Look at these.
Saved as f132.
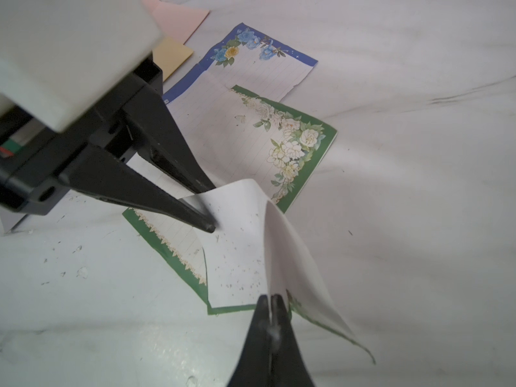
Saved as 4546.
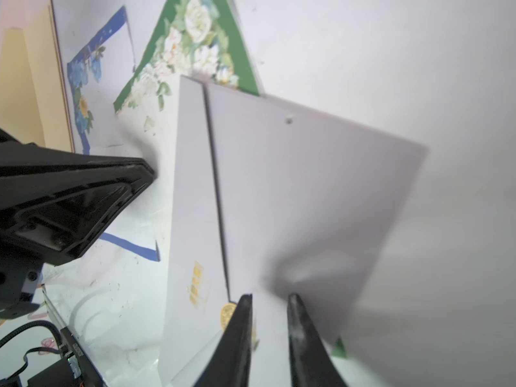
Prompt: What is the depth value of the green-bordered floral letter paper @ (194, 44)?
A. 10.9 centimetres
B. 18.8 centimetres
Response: A. 10.9 centimetres

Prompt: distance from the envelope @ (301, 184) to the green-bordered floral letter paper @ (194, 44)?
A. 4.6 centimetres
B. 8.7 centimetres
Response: B. 8.7 centimetres

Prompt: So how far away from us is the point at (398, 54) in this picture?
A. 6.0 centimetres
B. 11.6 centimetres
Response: A. 6.0 centimetres

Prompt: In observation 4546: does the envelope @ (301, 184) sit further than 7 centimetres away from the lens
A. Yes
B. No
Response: A. Yes

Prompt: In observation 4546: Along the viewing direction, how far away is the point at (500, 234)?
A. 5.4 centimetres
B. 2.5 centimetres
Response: A. 5.4 centimetres

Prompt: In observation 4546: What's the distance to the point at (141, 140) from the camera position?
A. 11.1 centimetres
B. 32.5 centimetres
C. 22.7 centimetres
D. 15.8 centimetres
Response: D. 15.8 centimetres

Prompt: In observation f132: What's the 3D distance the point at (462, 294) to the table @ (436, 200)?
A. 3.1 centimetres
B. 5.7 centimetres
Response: B. 5.7 centimetres

